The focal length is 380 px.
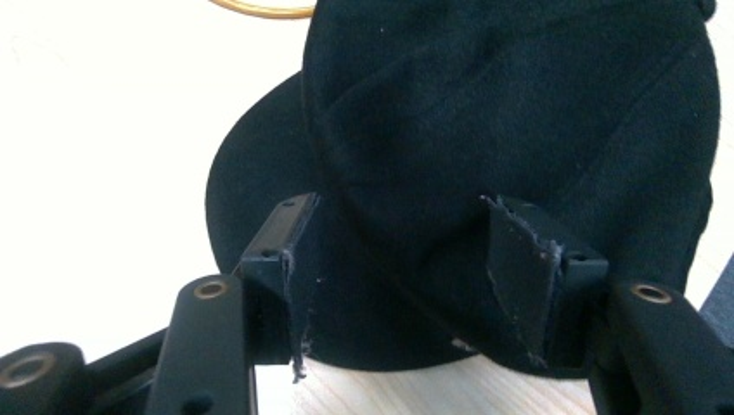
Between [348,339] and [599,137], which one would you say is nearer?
[599,137]

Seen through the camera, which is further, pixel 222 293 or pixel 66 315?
pixel 66 315

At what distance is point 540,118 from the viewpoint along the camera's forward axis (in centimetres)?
14.5

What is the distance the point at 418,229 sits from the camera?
137mm

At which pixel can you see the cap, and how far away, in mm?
(521, 113), 144 mm

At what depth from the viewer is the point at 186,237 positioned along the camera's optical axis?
189 millimetres

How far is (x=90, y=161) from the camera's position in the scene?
0.19 metres

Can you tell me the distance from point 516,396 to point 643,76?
164mm

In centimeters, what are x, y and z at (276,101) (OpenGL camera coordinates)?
(-4.9, 5.7, -20.3)

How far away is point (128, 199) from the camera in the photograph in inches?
7.47

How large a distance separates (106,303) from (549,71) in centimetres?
22.3

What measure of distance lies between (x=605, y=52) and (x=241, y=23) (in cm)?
19.5

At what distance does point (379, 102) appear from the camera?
151 millimetres

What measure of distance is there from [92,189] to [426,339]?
0.598 feet

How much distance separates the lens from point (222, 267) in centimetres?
17.9

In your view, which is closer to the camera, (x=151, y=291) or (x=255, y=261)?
(x=255, y=261)

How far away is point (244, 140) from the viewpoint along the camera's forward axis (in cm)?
19.7

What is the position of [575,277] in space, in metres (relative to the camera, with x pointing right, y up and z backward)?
(0.039, -0.013, -0.070)
